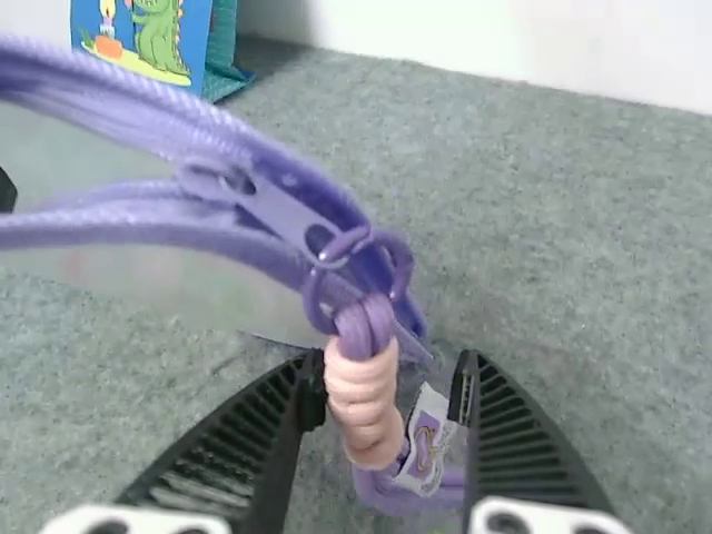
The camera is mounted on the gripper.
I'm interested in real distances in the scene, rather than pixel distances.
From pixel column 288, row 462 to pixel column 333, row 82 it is 419 mm.
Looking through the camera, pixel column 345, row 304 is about 116 mm away.
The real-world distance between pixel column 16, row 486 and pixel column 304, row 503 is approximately 150 mm.
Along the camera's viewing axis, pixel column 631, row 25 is 355 mm out.
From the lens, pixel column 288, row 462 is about 105 mm away.
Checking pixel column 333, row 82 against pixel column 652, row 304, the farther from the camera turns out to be pixel column 333, row 82.
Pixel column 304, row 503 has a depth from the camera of 227 mm.
